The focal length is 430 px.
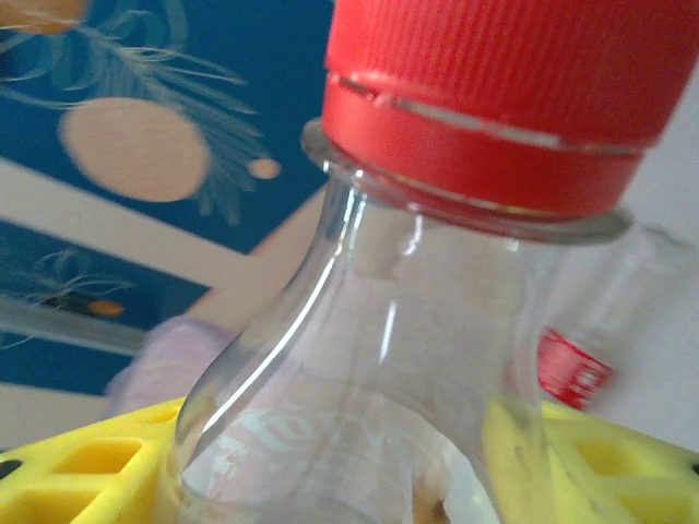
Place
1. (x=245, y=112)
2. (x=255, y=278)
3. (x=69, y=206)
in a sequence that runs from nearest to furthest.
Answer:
(x=245, y=112) < (x=69, y=206) < (x=255, y=278)

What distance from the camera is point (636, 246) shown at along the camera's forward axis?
1.223 ft

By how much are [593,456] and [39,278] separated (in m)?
0.901

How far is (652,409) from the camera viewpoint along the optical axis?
1.135ft

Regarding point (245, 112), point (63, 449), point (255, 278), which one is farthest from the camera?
point (255, 278)

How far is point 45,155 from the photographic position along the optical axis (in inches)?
21.22

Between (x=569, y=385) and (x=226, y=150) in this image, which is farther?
(x=226, y=150)

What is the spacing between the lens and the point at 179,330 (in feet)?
1.282

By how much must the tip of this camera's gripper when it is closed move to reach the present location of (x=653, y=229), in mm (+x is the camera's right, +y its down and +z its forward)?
(277, -63, 292)

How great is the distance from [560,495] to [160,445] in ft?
0.201

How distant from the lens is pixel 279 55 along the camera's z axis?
45.3 centimetres

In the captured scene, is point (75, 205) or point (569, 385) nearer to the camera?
point (569, 385)

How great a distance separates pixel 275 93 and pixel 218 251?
32.3 cm

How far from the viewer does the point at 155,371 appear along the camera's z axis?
0.417 metres

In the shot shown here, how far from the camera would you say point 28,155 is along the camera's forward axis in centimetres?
53.8

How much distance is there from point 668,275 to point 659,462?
38.4 centimetres

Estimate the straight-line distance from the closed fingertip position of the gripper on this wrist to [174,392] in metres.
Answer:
0.398

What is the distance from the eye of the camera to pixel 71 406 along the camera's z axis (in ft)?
2.685

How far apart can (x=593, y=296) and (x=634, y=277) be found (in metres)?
0.038

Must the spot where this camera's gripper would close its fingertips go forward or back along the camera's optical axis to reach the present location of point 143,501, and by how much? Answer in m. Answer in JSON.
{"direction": "back", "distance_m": 0.033}

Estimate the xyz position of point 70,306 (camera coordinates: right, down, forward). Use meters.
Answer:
(-0.542, 0.087, 0.833)

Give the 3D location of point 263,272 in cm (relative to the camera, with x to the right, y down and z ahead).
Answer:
(-15.3, 1.9, 78.4)

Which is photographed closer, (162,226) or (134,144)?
(134,144)

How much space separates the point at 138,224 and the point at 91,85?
0.237 meters

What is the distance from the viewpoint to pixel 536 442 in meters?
0.071

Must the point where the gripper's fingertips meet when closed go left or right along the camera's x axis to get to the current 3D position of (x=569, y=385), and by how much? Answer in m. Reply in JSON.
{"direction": "right", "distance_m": 0.183}

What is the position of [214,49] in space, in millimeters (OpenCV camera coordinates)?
(-138, -221, 443)
